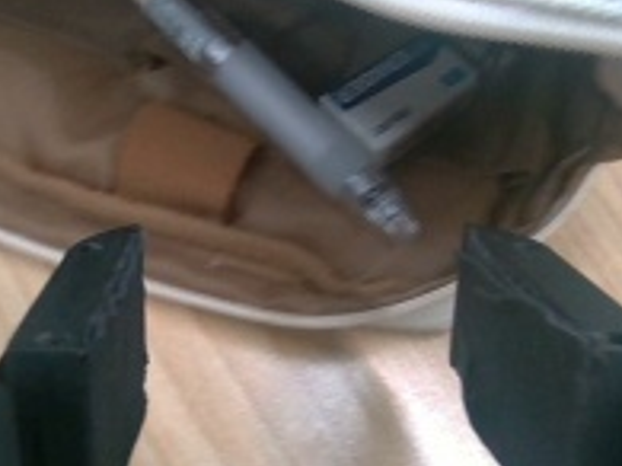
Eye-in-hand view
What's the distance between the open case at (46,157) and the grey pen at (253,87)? About 4.9cm
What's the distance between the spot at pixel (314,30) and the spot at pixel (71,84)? About 6.0cm
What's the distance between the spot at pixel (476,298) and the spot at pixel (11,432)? About 5.6cm
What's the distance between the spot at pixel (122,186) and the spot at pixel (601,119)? About 9.6cm
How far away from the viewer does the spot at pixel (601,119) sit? About 13.9cm
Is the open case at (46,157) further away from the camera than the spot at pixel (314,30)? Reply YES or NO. NO
